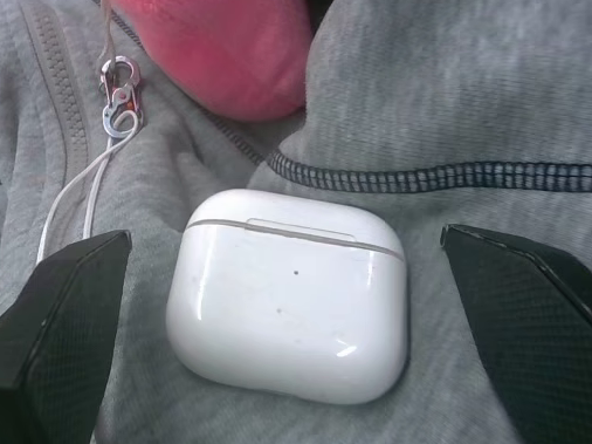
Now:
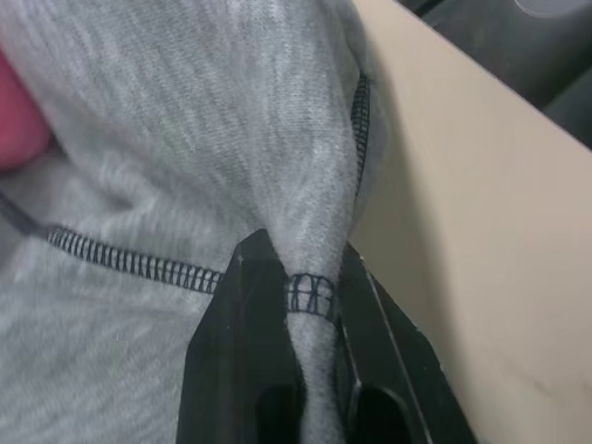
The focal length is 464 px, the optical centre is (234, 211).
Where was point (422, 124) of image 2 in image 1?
out of view
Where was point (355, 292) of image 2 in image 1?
on the gripper
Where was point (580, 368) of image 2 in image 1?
out of view
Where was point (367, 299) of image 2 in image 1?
on the gripper
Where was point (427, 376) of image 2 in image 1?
on the gripper
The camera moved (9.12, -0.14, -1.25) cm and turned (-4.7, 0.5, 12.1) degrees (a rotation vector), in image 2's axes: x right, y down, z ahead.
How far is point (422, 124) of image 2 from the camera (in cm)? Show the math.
In image 1: out of view, so can't triangulate
Depth by eye ≈ 15.3 cm
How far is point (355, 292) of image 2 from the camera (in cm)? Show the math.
In image 1: it moves with the camera, so can't triangulate
Depth by eye ≈ 6.8 cm
